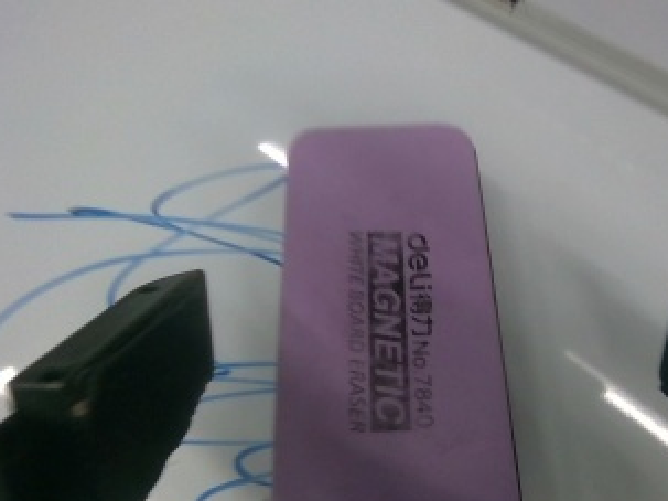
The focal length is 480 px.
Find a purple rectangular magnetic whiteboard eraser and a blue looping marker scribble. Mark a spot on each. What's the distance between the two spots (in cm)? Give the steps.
Purple rectangular magnetic whiteboard eraser: at (395, 444), depth: about 9.6 cm
Blue looping marker scribble: at (228, 237), depth: about 15.0 cm
Gap in the image plane: about 6.8 cm
Depth gap = 15.0 - 9.6 = 5.4 cm
Distance = sqrt(gap in the image plane^2 + depth gap^2) = sqrt(6.8^2 + 5.4^2) = 8.7 cm
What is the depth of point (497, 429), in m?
0.10
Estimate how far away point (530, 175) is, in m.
0.16
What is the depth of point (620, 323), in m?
0.14
